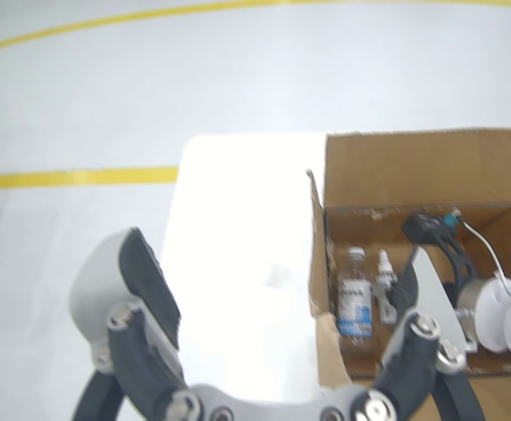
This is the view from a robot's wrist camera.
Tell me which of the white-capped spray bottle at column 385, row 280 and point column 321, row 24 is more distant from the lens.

Point column 321, row 24, by depth.

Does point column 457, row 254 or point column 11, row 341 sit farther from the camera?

Point column 11, row 341 is the more distant one.

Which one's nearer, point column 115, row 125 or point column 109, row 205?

The closer one is point column 109, row 205.

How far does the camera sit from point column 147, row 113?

Around 5.4ft.

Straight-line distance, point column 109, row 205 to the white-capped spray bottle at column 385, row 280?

I'd say 4.7ft.

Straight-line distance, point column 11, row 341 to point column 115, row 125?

Roughly 4.1ft in a straight line.

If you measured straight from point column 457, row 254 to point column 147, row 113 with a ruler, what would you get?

I get 5.7ft.

